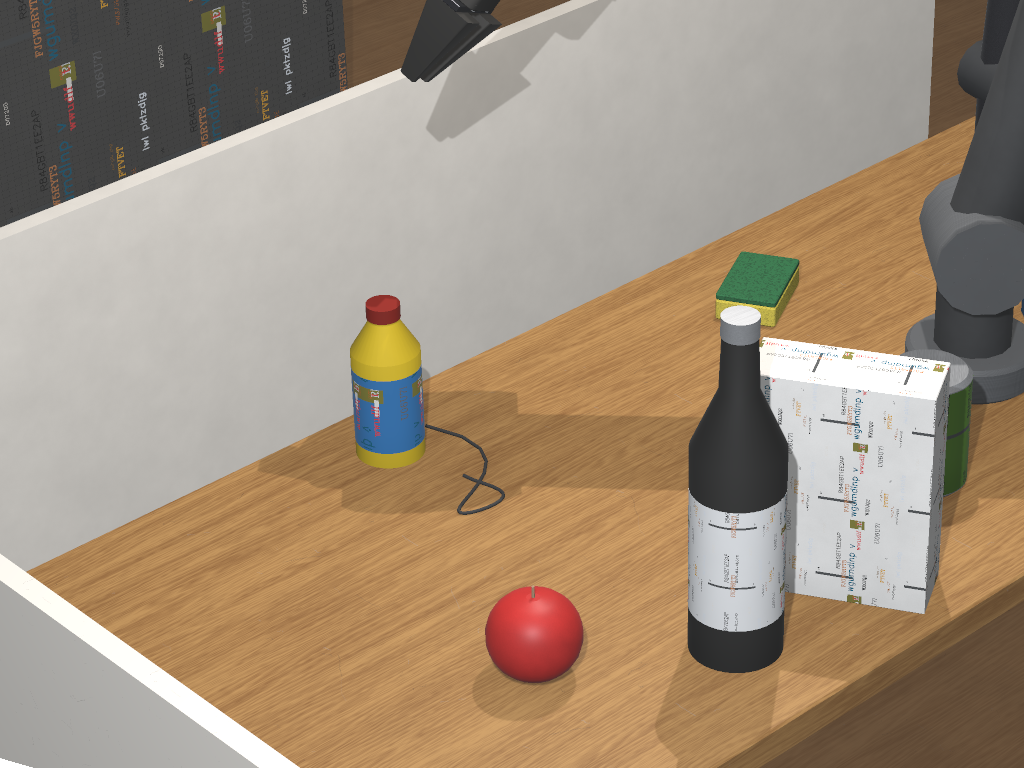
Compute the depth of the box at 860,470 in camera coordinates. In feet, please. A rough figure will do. 8 ft
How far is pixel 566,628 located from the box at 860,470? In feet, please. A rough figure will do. 1 ft
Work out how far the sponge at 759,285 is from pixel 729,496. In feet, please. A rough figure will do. 2 ft
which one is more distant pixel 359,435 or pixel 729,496 pixel 359,435
